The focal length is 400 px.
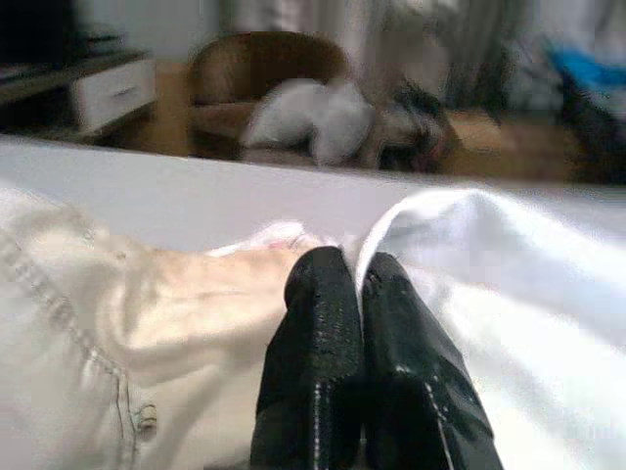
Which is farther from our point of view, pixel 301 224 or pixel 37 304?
pixel 301 224

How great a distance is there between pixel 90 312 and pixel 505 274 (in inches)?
6.64

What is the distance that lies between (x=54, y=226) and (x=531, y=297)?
18.9 cm

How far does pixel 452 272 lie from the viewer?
10.4cm

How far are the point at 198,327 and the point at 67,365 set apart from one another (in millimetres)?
77

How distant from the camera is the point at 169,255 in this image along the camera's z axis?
0.957 feet

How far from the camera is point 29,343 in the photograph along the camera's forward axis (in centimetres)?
14.9

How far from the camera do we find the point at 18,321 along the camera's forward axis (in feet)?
0.487

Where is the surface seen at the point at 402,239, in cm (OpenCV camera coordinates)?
(2.1, 0.0, 9.7)

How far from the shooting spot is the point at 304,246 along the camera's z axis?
0.355 m

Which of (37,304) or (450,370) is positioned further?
(37,304)

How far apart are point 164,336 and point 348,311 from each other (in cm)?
17.2

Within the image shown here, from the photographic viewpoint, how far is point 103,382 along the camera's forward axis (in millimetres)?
170

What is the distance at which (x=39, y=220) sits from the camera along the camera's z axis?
17.1 centimetres

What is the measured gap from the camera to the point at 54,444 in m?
0.149

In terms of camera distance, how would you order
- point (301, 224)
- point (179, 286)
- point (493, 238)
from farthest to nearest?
point (301, 224) > point (179, 286) > point (493, 238)

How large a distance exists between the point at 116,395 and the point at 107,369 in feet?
0.039

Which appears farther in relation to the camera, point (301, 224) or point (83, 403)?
point (301, 224)

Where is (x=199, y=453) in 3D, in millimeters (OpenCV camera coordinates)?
(-59, 108, 201)

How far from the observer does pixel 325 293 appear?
0.234ft

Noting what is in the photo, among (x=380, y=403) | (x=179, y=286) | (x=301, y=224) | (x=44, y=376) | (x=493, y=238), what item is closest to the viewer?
(x=380, y=403)

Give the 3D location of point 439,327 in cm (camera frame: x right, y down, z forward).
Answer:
(2.1, 1.5, 6.8)

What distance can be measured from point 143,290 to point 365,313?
0.618 ft
